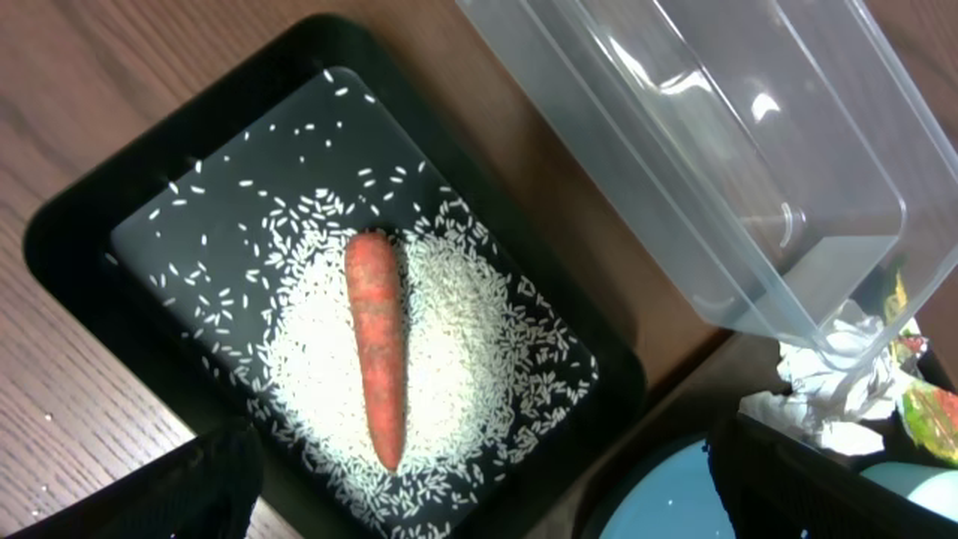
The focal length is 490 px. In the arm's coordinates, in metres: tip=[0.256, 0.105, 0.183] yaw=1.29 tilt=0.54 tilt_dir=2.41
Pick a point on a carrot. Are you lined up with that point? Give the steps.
Carrot: pixel (370, 259)
Spot straight below the gripper: (400, 340)
Error right in the picture ≈ -0.016 m
Error up in the picture ≈ 0.043 m
Picture right, in the arm's axes = (cos(yaw), sin(yaw)) = (cos(1.29), sin(1.29)) = (0.277, 0.961)
Picture up, in the arm's axes = (-sin(yaw), cos(yaw)) = (-0.961, 0.277)
Move = error right × picture right + error up × picture up = -0.016 × (0.277, 0.961) + 0.043 × (-0.961, 0.277) = (-0.046, -0.003) m
New position = tip + move = (0.256, 0.105) + (-0.046, -0.003) = (0.210, 0.102) m
Distance to move = √((-0.046)² + (-0.003)²) = 0.046 m
Lined up (within 0.02 m)? 0.046 ≥ 0.02, so no
